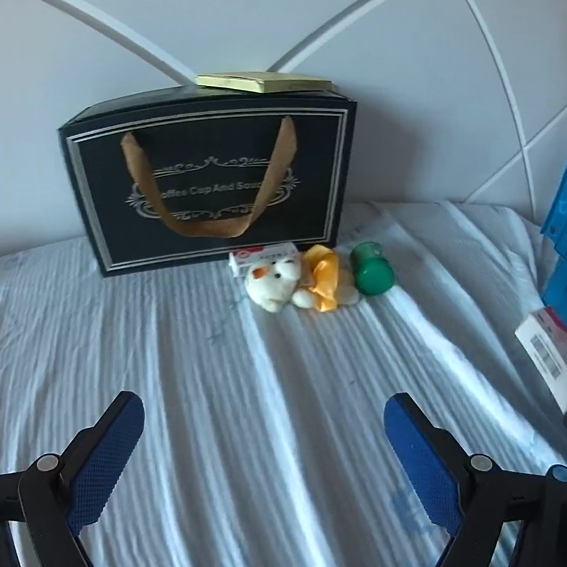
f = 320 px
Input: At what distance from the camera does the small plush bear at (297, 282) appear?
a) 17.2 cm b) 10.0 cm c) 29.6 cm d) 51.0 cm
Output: c
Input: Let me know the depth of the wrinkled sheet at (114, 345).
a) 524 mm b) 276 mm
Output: b
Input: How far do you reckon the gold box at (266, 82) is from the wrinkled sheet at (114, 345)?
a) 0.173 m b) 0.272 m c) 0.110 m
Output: b
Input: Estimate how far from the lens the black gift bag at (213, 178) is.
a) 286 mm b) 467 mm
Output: a
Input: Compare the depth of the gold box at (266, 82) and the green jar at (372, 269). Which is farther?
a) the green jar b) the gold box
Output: a
